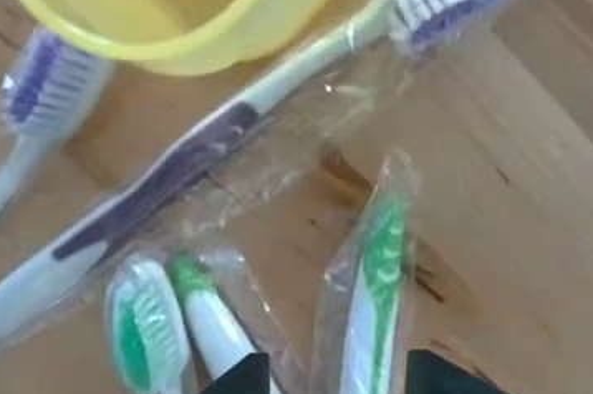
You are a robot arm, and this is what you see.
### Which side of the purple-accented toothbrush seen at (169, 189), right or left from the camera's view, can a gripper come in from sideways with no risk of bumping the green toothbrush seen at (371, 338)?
Left.

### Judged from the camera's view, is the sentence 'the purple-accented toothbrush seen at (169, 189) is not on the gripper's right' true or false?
True.

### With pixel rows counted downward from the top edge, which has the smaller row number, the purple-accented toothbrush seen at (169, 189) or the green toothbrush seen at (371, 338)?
The purple-accented toothbrush.

